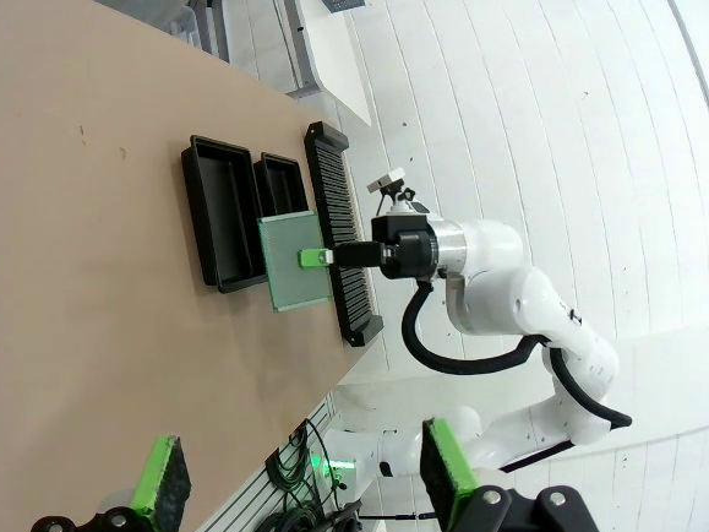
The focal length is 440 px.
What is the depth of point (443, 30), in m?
1.740
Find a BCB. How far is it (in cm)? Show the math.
Location: (290, 262)
Endpoints: (286, 213), (303, 307)
Size in the image = sqrt((303 - 286)^2 + (307 - 213)^2) = 96 px
Actual size: about 12.0 cm
Distance = focal length * actual size / size in the image = 440 * 12.0 / 96 = 55.0 cm
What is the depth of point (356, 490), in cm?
106.3
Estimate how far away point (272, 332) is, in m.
0.649
